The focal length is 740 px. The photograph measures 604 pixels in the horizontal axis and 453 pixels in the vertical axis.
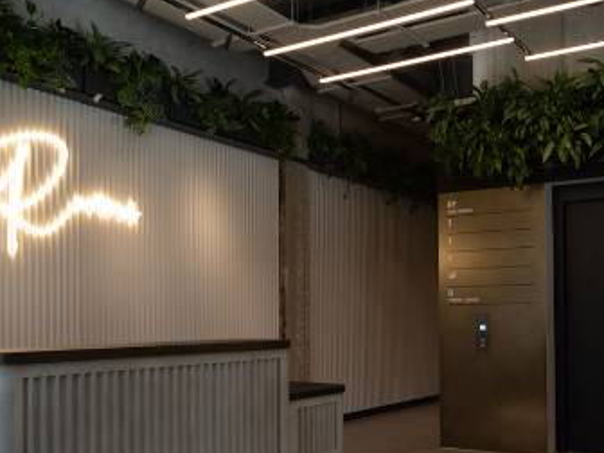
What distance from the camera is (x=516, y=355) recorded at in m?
6.99

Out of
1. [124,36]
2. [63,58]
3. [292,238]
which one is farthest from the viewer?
[292,238]

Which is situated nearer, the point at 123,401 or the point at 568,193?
the point at 123,401

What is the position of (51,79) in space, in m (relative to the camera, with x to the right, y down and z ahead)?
(-2.00, -1.15, 6.29)

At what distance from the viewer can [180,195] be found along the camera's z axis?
7612 millimetres

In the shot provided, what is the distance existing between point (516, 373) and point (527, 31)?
3.67 m

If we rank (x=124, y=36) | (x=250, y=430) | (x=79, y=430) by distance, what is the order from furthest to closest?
1. (x=124, y=36)
2. (x=250, y=430)
3. (x=79, y=430)

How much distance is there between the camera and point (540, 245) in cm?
701

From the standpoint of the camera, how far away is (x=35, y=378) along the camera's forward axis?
10.4 ft

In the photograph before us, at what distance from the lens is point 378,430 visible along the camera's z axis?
8669 millimetres

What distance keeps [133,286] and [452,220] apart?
10.5 ft

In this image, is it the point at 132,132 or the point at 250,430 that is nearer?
the point at 250,430

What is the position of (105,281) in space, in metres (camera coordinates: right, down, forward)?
(-1.76, 0.51, 6.79)

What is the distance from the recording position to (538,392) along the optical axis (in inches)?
270

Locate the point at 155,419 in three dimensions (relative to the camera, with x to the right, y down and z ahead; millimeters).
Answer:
(-735, 979, 3712)

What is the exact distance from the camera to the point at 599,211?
7.06 meters

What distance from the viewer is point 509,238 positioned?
23.5ft

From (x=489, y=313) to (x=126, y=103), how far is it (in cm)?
392

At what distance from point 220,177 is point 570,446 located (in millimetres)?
4533

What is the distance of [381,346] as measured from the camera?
10511 millimetres

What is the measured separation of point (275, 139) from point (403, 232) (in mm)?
3439

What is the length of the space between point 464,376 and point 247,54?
179 inches

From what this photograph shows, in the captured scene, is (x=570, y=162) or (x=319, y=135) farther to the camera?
(x=319, y=135)
